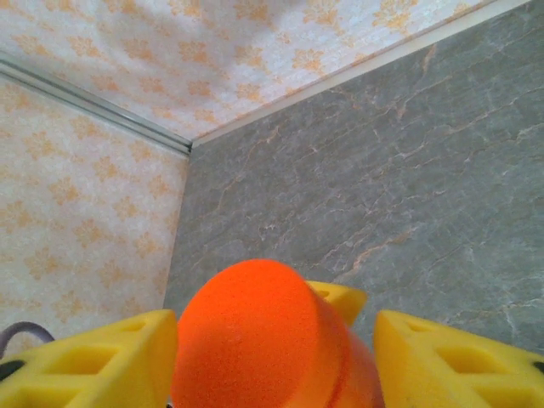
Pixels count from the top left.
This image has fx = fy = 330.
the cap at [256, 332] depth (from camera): 89 millimeters
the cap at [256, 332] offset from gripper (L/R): 6 millimeters left
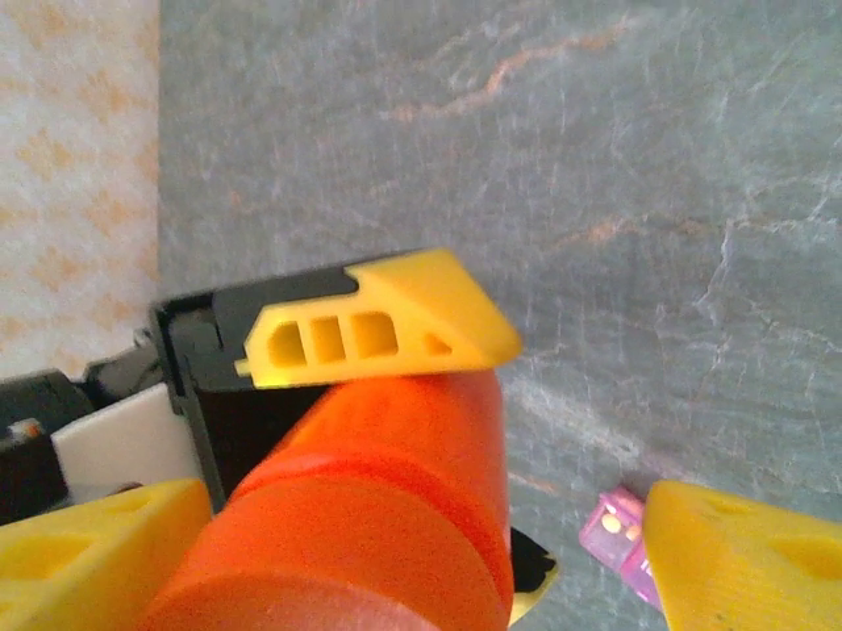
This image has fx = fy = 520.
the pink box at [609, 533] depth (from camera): 295 millimeters
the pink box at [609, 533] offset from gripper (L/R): 105 millimeters right
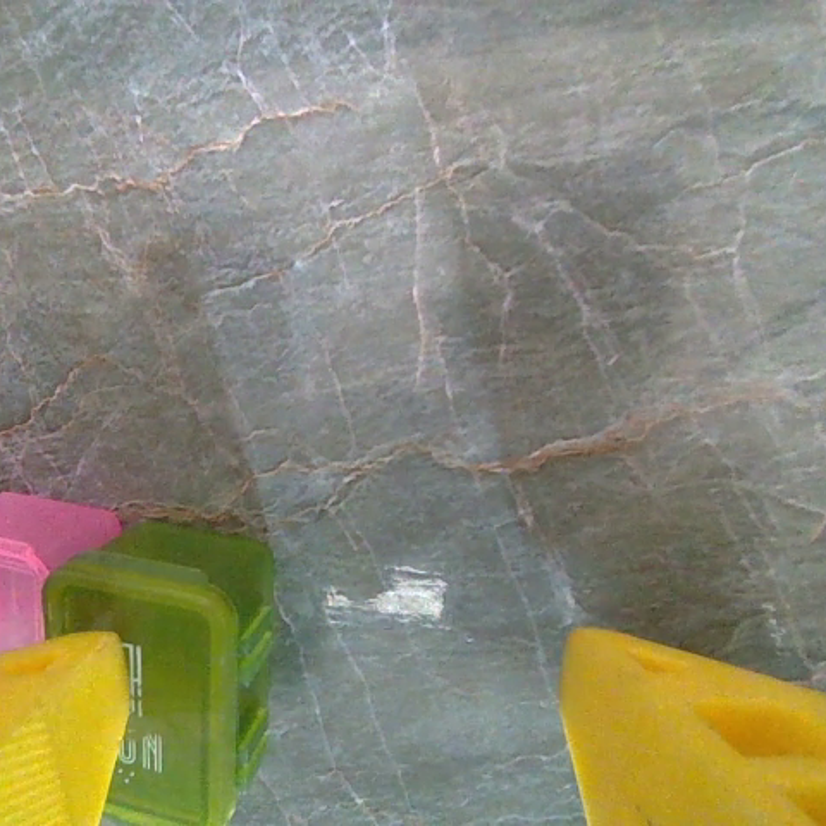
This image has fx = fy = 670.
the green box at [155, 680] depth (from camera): 92 millimeters
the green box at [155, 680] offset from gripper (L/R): 26 millimeters left
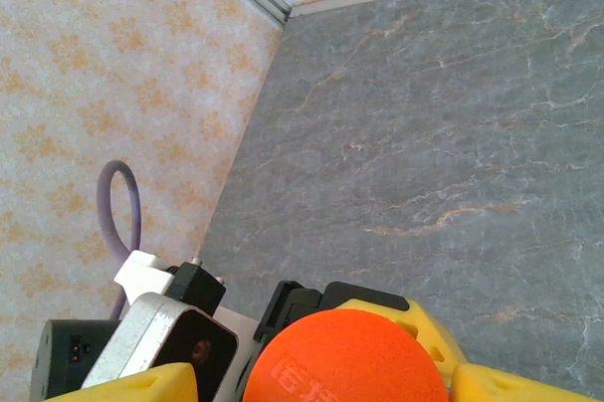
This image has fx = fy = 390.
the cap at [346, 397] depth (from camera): 91 millimeters
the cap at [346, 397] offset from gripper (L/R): 5 millimeters right
